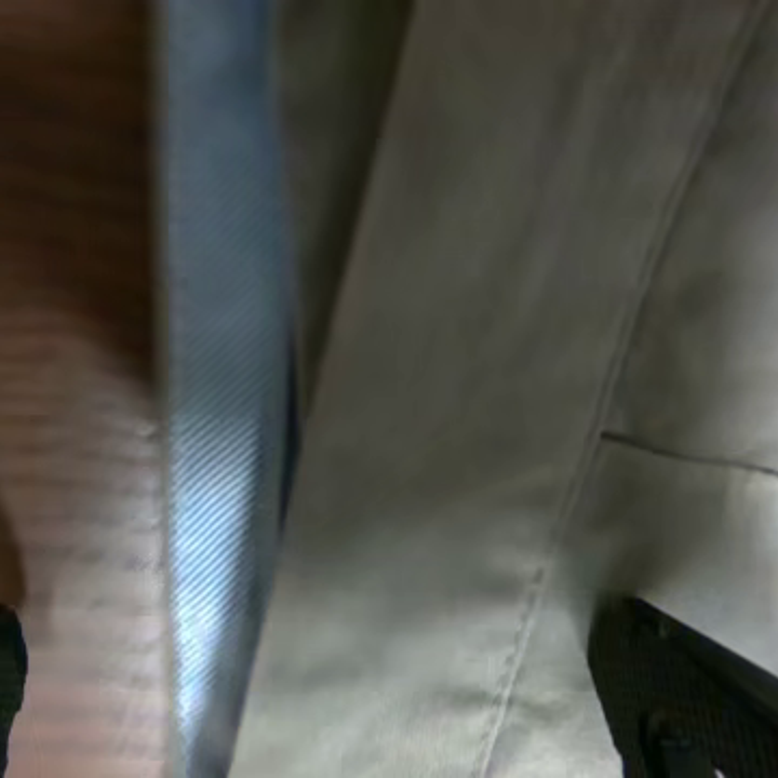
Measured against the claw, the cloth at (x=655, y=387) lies right.
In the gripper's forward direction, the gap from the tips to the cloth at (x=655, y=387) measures 15 mm.
